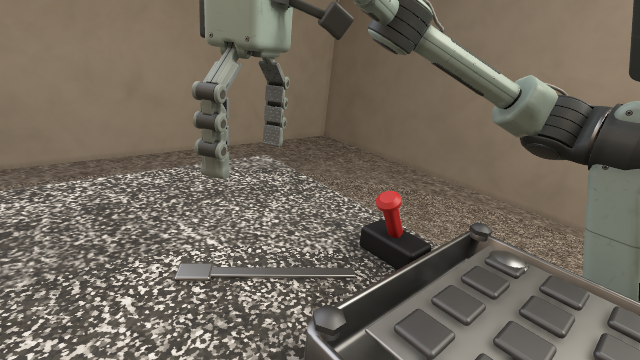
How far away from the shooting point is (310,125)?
4269mm

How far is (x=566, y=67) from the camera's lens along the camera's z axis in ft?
7.936

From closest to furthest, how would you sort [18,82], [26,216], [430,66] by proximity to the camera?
1. [26,216]
2. [18,82]
3. [430,66]

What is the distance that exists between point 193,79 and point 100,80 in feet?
2.444

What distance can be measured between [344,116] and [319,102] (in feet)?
1.238

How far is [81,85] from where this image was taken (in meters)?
2.588

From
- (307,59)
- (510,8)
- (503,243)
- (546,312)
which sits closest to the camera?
(546,312)

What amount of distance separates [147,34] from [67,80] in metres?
0.699

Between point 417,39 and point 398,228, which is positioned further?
point 417,39

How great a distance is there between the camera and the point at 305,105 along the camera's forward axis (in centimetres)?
410.6

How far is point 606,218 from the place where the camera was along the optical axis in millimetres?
551

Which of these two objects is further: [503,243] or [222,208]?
[222,208]

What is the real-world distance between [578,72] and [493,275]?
2753 mm

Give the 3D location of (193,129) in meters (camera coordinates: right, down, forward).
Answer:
(-1.239, -0.495, 3.286)

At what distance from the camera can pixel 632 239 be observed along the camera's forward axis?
532mm

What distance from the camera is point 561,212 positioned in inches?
101.94

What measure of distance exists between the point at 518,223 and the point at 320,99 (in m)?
2.633

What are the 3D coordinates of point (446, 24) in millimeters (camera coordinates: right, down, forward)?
(1137, -1398, 3015)

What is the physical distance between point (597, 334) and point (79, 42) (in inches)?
126.35

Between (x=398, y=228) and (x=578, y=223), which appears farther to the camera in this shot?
(x=578, y=223)

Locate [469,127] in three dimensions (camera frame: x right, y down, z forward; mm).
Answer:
(1343, -471, 3012)

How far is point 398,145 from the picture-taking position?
3616mm

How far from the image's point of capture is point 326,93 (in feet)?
13.990
